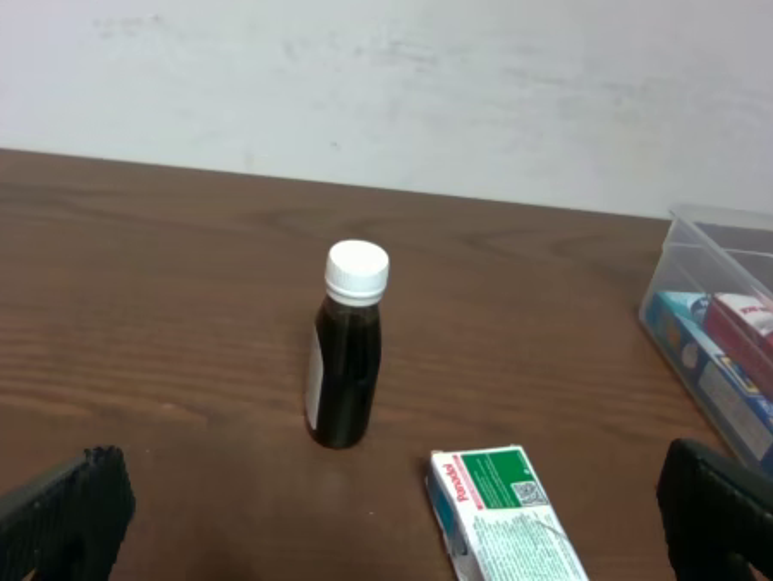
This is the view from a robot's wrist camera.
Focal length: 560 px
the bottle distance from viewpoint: 27.9 centimeters
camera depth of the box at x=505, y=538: 24.2 centimeters
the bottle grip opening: 3.5 centimeters
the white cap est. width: 2.8 centimeters
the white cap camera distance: 25.9 centimeters
